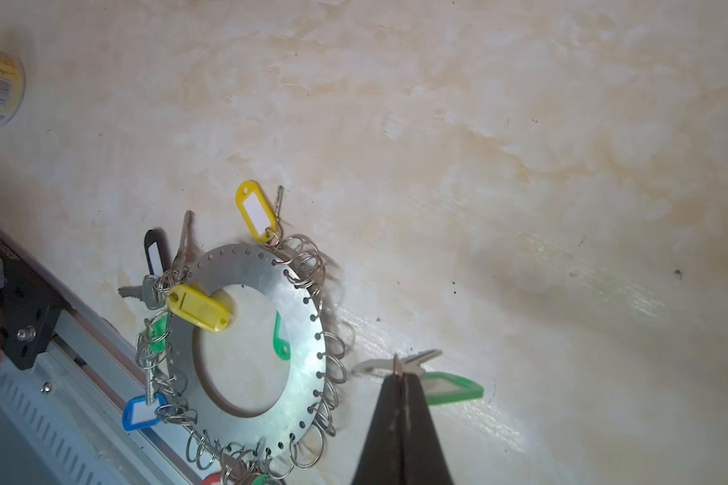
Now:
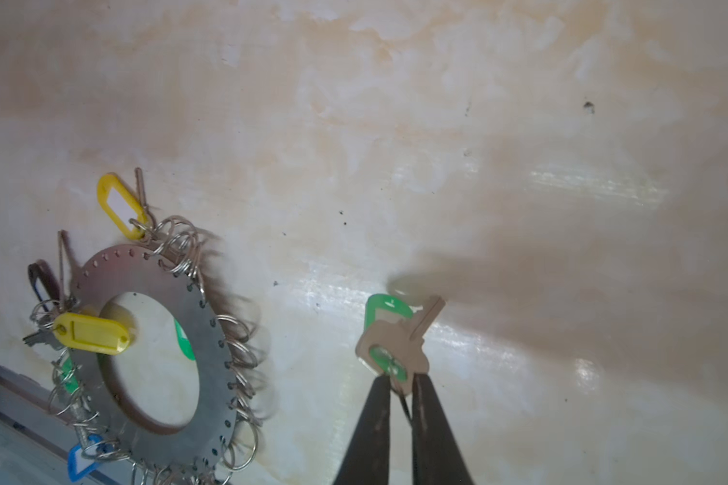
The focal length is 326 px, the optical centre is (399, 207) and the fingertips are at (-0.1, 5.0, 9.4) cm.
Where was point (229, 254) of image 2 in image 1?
[343, 282]
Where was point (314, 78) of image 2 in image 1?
[460, 174]
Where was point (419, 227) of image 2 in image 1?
[518, 318]
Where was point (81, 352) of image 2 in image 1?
[181, 321]
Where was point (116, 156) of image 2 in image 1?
[263, 169]
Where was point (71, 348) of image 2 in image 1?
[174, 314]
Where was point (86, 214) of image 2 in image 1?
[219, 206]
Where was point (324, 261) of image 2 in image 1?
[428, 316]
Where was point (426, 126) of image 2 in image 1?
[544, 242]
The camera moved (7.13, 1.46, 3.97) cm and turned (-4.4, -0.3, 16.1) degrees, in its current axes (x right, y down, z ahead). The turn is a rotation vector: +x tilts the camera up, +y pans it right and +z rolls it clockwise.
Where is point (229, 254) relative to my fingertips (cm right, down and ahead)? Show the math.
Match in image 1: (343, 282)
Lens distortion: small
Without the rotation = (343, 282) rotated by (4.4, 0.3, -16.1) degrees = (365, 268)
Disparity in x = 365 - 229 = 136 px
Pixels from centre = 365 - 399 = -34 px
Depth = (focal length * move right - pixels from centre * move ahead) / disparity = (326 * 7.13 - (-34) * 3.97) / 136 = (2324.38 - (-134.98)) / 136 = 2459.36 / 136 = 18.1 cm
Right of the camera ~ -9.5 cm
Down from the camera ~ 2.4 cm
From the fingertips = (right, down, depth) - fingertips = (-9.5, 2.4, 18.1) - (-0.1, 5.0, 9.4) = (-9.4, -2.6, 8.7) cm
If I closed now, would that point be between the fingertips? no
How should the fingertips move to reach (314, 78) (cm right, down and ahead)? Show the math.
Match in image 1: (460, 174)
Lens distortion: small
Without the rotation = (460, 174) rotated by (4.4, 0.3, -16.1) degrees = (447, 133)
Disparity in x = 447 - 314 = 133 px
Pixels from centre = 447 - 399 = 48 px
Depth = (focal length * move right - pixels from centre * move ahead) / disparity = (326 * 7.13 - 48 * 3.97) / 133 = (2324.38 - 190.56) / 133 = 2133.82 / 133 = 16.0 cm
Right of the camera ~ -4.2 cm
Down from the camera ~ -6.0 cm
From the fingertips = (right, down, depth) - fingertips = (-4.2, -6.0, 16.0) - (-0.1, 5.0, 9.4) = (-4.1, -11.0, 6.6) cm
If I closed now, would that point be between the fingertips? no
